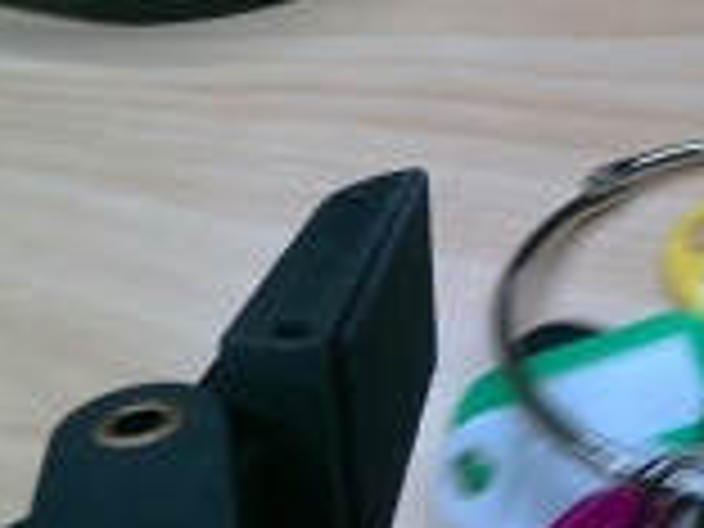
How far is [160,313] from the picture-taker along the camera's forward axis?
19.2 centimetres

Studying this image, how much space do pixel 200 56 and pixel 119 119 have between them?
0.024 meters

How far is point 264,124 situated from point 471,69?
46 millimetres

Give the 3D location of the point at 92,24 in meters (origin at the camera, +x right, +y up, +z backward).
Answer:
(-0.061, 0.059, -0.257)

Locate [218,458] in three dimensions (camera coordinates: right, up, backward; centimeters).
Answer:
(-0.8, -1.3, -7.1)

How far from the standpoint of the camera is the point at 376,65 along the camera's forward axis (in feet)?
0.734

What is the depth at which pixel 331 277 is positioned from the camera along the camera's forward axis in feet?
0.285

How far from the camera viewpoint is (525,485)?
14.3 centimetres

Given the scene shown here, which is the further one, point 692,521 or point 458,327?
point 458,327

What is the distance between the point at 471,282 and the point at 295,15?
96 mm

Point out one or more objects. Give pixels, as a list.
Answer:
- key ring [697,327]

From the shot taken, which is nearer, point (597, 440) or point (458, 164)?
point (597, 440)

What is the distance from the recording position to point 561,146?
19.5cm

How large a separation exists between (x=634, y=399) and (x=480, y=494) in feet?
0.087

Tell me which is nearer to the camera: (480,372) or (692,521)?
(692,521)

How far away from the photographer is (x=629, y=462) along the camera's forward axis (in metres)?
0.133

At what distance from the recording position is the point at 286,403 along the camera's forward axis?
0.259 feet

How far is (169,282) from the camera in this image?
196 mm
